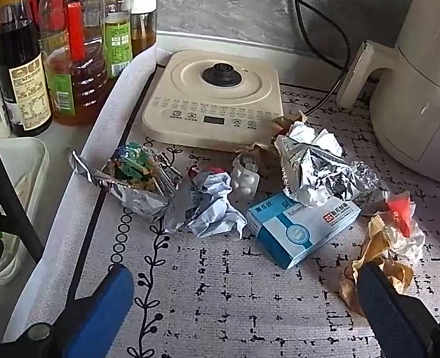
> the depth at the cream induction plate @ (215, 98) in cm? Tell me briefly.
40.7 cm or so.
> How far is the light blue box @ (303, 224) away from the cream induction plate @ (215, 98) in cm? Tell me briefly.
The distance is about 20.7 cm.
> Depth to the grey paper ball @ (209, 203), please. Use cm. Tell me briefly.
Its depth is about 26.4 cm.
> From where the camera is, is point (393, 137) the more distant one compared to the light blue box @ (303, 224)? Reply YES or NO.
YES
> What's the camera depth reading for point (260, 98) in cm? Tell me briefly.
Approximately 41.8 cm.
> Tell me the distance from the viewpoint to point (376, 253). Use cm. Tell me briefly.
Roughly 25.1 cm.
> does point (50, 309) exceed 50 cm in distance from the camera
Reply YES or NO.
NO
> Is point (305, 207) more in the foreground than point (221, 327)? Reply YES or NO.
NO
